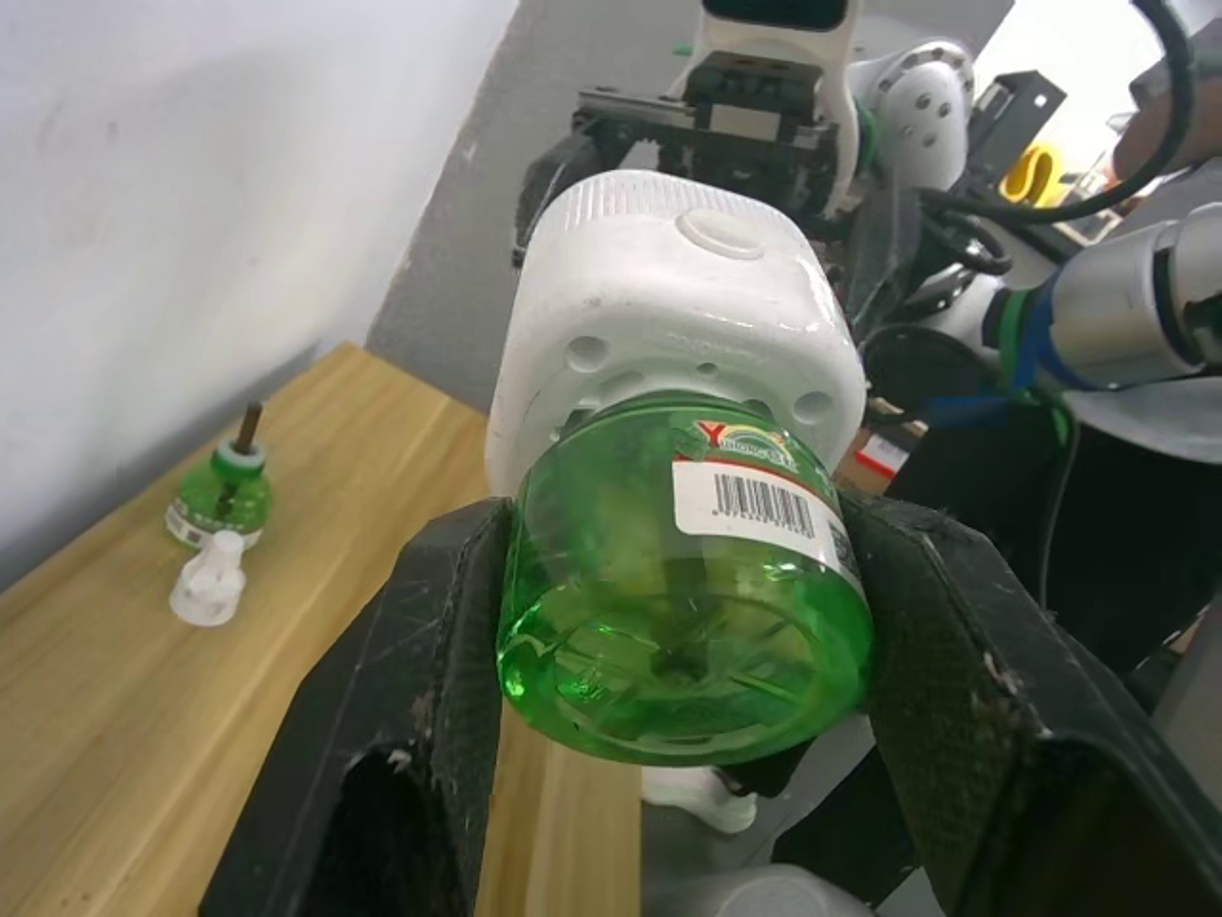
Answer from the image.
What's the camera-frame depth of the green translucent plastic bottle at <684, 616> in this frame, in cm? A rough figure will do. 7 cm
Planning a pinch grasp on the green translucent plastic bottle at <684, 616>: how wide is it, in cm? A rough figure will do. 4 cm
